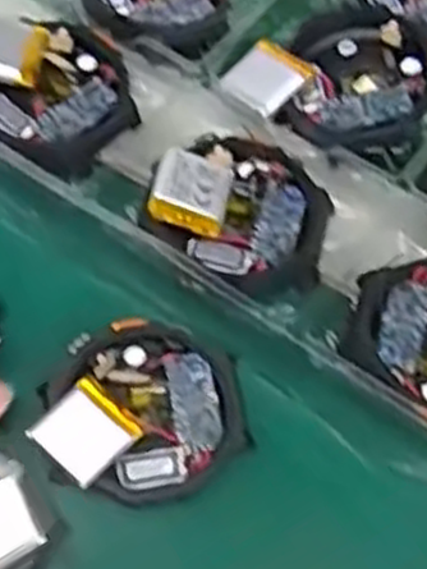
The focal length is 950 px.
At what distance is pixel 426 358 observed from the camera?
26.4cm

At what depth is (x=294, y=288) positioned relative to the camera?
269 millimetres

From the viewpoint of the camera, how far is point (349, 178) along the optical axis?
0.297m

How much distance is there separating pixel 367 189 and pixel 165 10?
0.087 meters

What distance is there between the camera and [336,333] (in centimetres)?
27.0

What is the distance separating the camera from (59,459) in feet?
0.791

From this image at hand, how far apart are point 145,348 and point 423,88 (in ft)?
0.388

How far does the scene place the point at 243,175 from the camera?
287 mm

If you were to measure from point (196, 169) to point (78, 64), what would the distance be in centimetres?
5.6

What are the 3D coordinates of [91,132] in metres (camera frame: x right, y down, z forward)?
(-0.036, -0.045, 0.283)

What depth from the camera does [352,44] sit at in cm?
31.5

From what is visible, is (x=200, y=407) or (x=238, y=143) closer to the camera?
(x=200, y=407)

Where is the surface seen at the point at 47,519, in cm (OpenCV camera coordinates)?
(-4.2, 5.9, 23.6)

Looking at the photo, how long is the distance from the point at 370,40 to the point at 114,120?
0.091m

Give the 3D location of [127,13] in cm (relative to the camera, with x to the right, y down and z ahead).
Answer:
(-2.8, -8.5, 30.5)

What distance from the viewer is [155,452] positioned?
0.250 meters

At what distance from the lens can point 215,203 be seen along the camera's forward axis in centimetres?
27.3

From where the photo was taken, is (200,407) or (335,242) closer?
(200,407)

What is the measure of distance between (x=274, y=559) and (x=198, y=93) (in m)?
0.142
